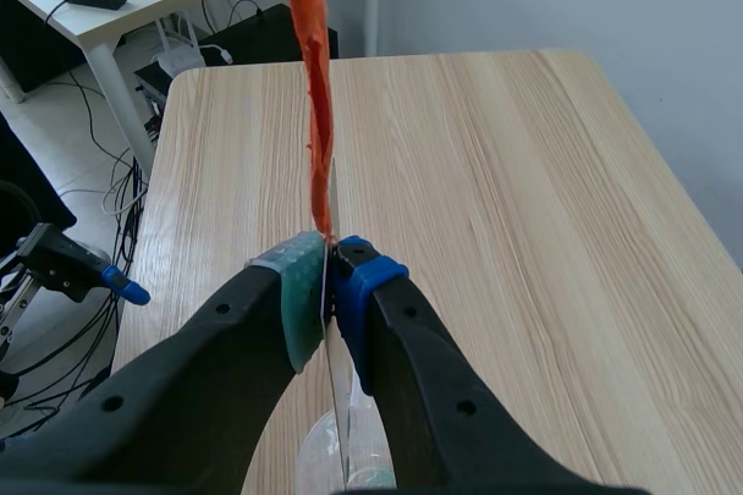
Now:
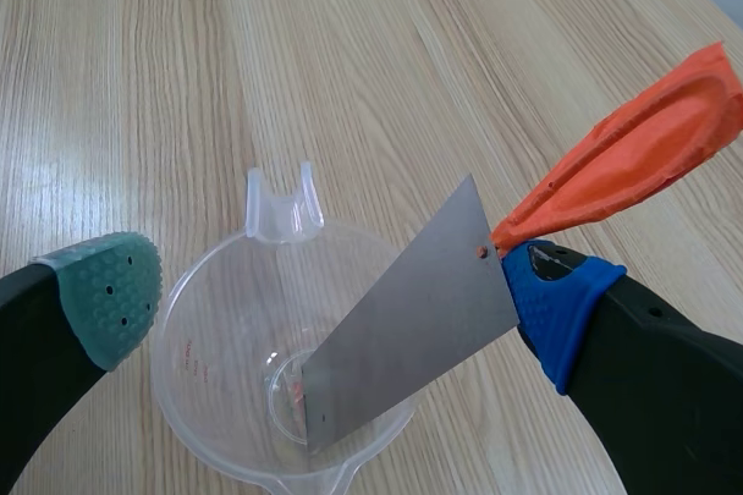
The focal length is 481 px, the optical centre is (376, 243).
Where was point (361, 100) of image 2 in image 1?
[423, 277]
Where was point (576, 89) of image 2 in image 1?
[584, 286]
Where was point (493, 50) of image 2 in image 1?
[525, 245]
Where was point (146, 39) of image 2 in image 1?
[274, 208]
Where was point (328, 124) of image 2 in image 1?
hidden
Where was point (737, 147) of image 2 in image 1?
[703, 350]
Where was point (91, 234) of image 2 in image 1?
hidden
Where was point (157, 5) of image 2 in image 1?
[284, 179]
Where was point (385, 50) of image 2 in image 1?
[445, 236]
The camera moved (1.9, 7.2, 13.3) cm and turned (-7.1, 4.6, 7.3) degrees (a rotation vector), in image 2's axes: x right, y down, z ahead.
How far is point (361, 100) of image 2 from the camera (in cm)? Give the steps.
In image 1: (423, 277)
Lens distortion: small
With the camera's turn undone = (423, 277) rotated by (7.1, -4.6, -7.3) degrees = (384, 214)
Shift in y = 214 - 100 = 114 px
Pixels from centre = 214 - 243 = -29 px
Depth = (focal length × move down - pixels from centre × move ahead) / shift = (481 × 7.2 - (-29) × 13.3) / 114 = (3463.2 - (-385.7)) / 114 = 3848.9 / 114 = 33.8 cm
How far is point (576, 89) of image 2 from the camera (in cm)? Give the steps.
In image 1: (584, 286)
Lens distortion: small
With the camera's turn undone = (584, 286) rotated by (7.1, -4.6, -7.3) degrees = (540, 202)
Shift in y = 202 - 89 = 113 px
Pixels from centre = 202 - 243 = -41 px
Depth = (focal length × move down - pixels from centre × move ahead) / shift = (481 × 7.2 - (-41) × 13.3) / 113 = (3463.2 - (-545.3)) / 113 = 4008.5 / 113 = 35.5 cm
